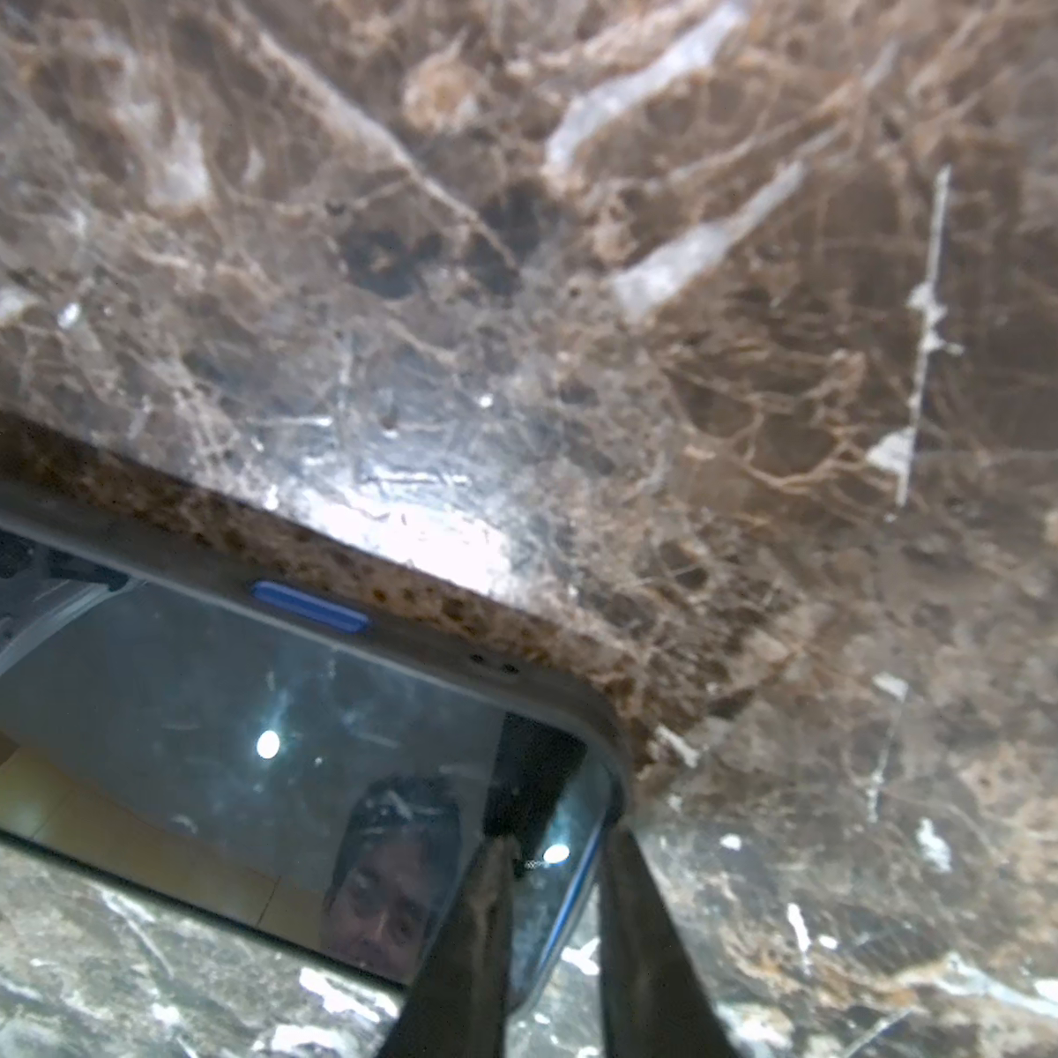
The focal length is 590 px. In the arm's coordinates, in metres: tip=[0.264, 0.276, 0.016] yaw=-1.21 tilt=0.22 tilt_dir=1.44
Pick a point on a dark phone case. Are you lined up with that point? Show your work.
Dark phone case: pixel (559, 689)
Where the gripper would land: (553, 848)
Error right in the image ≈ 0.001 m
Error up in the image ≈ 0.028 m
Image right, in the arm's axes = (cos(yaw), sin(yaw)) = (cos(-1.21), sin(-1.21)) = (0.353, -0.936)
Image up, in the arm's axes = (-sin(yaw), cos(yaw)) = (0.936, 0.353)
Move = error right · image right + error up · image up = 0.001 · (0.353, -0.936) + 0.028 · (0.936, 0.353) = (0.027, 0.009) m
New position = tip + move = (0.264, 0.276) + (0.027, 0.009) = (0.291, 0.285) m
Distance to move = √(0.027² + 0.009²) = 0.028 m
Lined up (within 0.02 m)? 0.028 ≥ 0.02, so no
